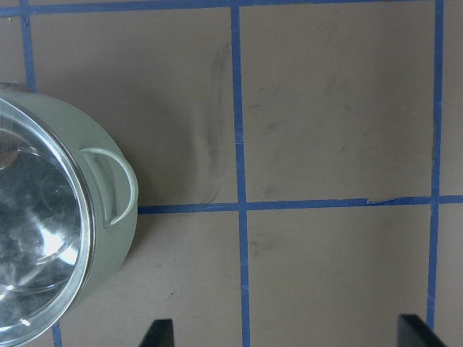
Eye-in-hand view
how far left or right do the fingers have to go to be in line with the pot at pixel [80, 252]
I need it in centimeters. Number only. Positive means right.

-16.7

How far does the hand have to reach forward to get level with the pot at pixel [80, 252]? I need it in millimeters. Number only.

164

